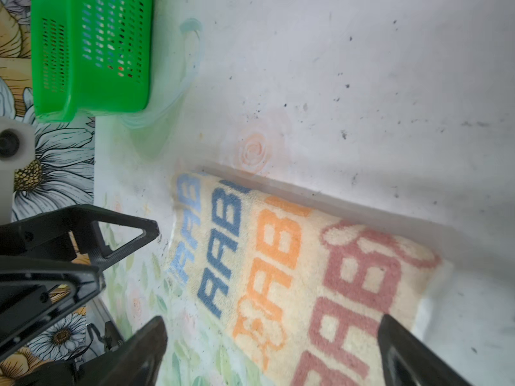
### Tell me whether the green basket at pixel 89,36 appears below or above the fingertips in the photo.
Above

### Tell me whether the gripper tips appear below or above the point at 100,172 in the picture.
Below

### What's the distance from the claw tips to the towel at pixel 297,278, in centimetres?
Approx. 6.6 centimetres

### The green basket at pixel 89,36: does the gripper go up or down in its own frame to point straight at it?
Up

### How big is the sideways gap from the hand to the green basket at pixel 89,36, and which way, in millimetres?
Left by 206 millimetres

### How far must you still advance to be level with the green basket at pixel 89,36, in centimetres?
Approx. 24.6 centimetres

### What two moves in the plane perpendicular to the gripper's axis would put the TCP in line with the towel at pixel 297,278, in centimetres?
Right by 2.1 centimetres, down by 2.8 centimetres

